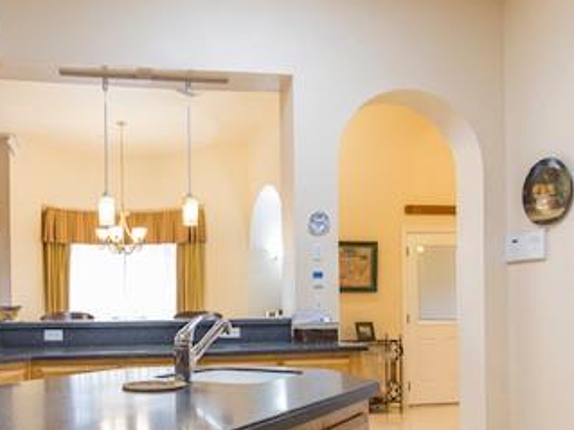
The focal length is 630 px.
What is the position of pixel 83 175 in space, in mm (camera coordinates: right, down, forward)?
(-2709, -517, 8353)

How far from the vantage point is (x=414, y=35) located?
15.3 feet

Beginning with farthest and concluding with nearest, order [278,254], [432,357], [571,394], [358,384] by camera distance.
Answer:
[278,254], [432,357], [571,394], [358,384]

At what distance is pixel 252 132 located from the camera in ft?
24.8

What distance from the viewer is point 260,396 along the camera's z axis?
1522 millimetres

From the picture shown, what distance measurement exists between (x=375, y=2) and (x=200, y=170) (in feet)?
13.8

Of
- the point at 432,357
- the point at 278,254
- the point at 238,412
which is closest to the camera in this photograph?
the point at 238,412

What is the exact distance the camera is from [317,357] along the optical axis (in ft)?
12.2

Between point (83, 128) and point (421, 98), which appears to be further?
point (83, 128)

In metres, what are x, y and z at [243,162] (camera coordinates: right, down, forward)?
(-0.56, -0.66, 8.09)

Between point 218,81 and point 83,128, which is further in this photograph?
point 83,128

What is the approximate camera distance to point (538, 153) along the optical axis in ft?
14.4

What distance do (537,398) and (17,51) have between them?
4.11m

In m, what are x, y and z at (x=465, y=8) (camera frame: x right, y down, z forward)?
(1.31, -1.52, 4.78)

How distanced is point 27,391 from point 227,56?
3.01 metres

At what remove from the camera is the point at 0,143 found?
24.6ft

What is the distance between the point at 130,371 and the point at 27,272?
6054mm

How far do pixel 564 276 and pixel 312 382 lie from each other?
2864mm

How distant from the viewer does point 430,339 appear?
6638mm

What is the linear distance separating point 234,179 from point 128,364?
4723mm

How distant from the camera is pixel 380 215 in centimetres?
674

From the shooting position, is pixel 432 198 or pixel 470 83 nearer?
pixel 470 83

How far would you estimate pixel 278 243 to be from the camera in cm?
795
